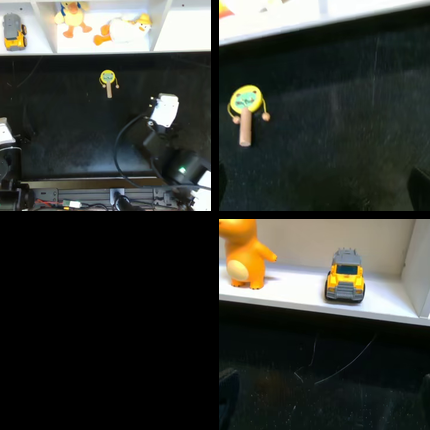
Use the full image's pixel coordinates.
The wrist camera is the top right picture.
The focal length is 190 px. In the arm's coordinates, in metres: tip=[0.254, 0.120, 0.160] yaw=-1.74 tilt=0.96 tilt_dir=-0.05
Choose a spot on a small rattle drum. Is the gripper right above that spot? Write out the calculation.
Small rattle drum: at (246, 114)
Spot straight below the gripper: (338, 187)
Gap right in the image ~ -0.132 m
Gap up in the image ~ 0.096 m
Image right, in the arm's axes = (cos(yaw), sin(yaw)) = (cos(-1.74), sin(-1.74)) = (-0.168, -0.986)
Image up, in the arm's axes = (-sin(yaw), cos(yaw)) = (0.986, -0.168)
Move = gap right * image right + gap up * image up = -0.132 * (-0.168, -0.986) + 0.096 * (0.986, -0.168) = (0.117, 0.114) m
Target = tip + move = (0.254, 0.120) + (0.117, 0.114) = (0.371, 0.234) m
Distance to move = sqrt(0.117**2 + 0.114**2) = 0.163 m
Lined up (within 0.02 m)? 0.163 >= 0.02, so no
